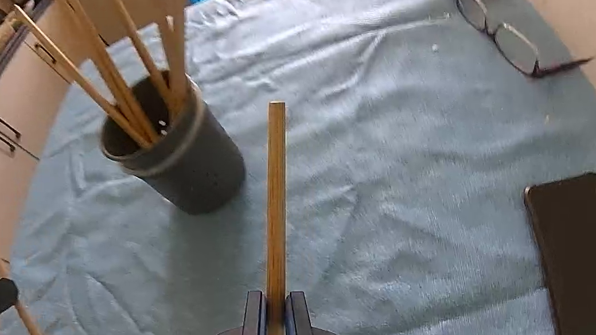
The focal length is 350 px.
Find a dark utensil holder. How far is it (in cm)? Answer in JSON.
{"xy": [194, 167], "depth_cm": 24.7}
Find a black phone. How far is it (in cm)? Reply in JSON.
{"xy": [567, 221], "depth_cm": 17.6}
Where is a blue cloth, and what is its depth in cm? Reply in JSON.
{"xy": [417, 138], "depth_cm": 25.4}
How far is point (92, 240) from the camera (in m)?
0.343
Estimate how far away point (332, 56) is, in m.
0.324
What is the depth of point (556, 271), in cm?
16.8
